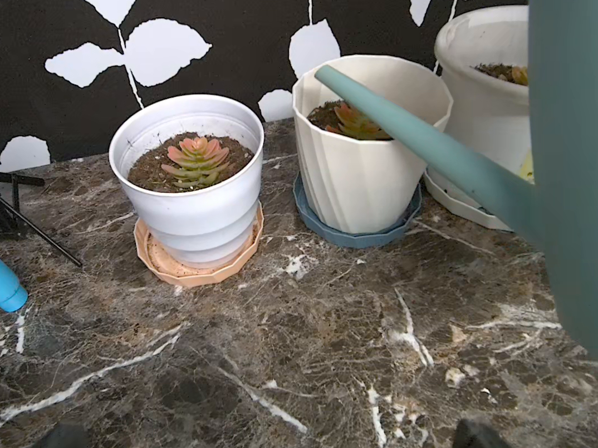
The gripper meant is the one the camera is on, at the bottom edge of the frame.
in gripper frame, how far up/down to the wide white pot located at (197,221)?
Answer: Down 4.4 cm
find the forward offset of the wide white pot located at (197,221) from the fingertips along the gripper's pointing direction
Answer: 20.8 cm
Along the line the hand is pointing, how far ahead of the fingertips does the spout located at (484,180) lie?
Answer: 12.9 cm
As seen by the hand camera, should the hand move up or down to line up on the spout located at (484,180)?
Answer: Up
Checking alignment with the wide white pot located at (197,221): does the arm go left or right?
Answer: Left
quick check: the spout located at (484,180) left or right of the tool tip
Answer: Right
